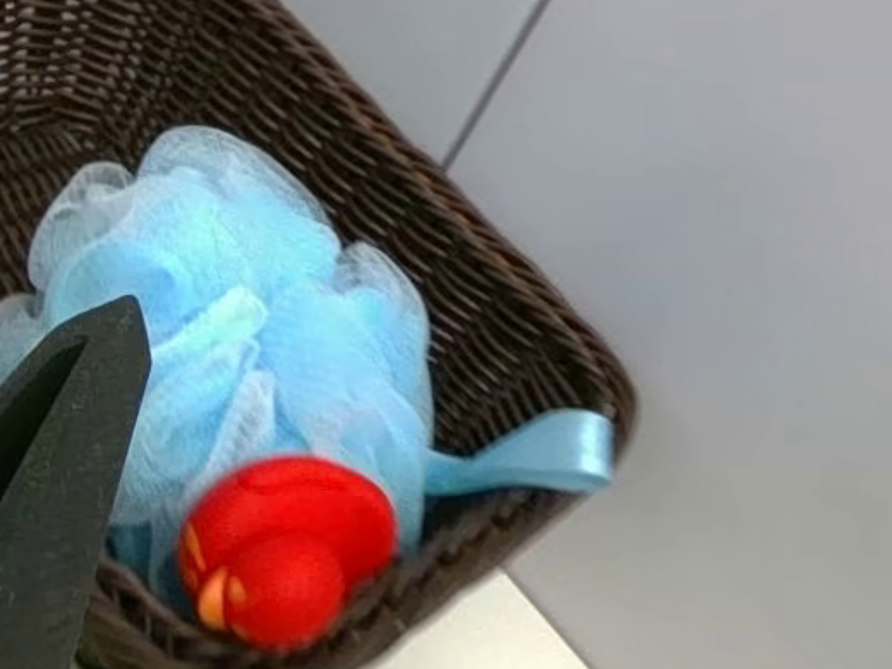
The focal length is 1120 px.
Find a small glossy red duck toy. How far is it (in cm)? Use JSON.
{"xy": [273, 554], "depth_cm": 24.5}
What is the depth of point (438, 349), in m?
0.401
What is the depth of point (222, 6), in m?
0.415
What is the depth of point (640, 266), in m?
0.357
